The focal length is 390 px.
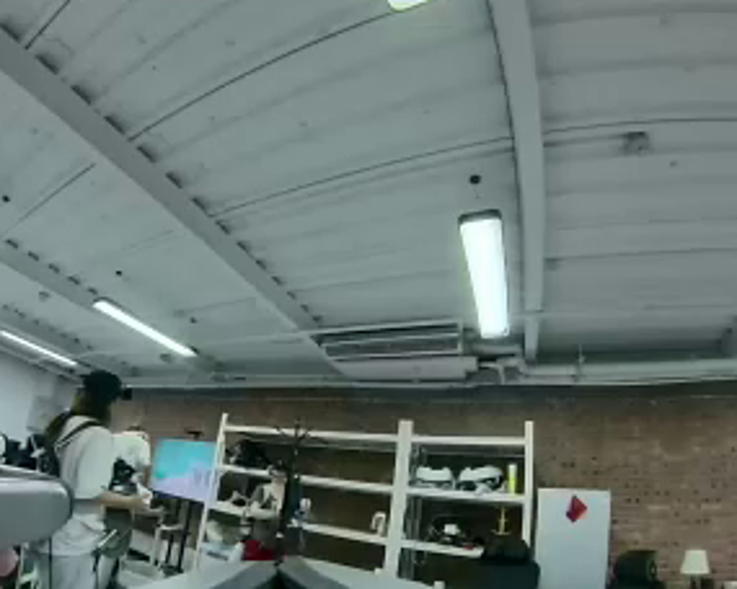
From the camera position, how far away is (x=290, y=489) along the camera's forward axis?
224.7cm

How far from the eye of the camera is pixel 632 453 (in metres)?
3.054

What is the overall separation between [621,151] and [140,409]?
21.381 ft

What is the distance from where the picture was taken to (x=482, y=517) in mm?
3129

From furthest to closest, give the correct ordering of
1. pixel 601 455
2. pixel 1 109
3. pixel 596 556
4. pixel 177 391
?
pixel 177 391 → pixel 601 455 → pixel 596 556 → pixel 1 109

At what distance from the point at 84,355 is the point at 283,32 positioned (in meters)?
5.431

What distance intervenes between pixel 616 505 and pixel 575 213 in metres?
2.473

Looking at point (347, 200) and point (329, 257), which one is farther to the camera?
point (329, 257)

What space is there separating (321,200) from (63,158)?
1.682 meters

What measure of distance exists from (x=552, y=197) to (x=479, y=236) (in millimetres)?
601

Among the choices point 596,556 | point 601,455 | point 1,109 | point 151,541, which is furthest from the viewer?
point 151,541

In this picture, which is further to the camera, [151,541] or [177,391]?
[177,391]

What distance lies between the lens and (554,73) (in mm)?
1588

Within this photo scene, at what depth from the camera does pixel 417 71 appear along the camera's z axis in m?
1.661

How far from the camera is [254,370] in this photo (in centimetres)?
485.2

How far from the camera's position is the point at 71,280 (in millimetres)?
3290

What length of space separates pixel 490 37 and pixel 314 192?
1.253 meters

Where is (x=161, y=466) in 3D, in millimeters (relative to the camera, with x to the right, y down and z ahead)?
(-2536, 2102, 4050)

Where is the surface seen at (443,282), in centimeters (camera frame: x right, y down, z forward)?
(57.5, -9.4, 305.5)

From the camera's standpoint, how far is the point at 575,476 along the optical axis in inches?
122.76

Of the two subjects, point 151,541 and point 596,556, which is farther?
point 151,541

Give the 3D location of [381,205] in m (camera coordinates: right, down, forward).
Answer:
(0.084, -0.539, 2.406)

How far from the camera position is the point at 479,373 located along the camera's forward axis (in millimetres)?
3758
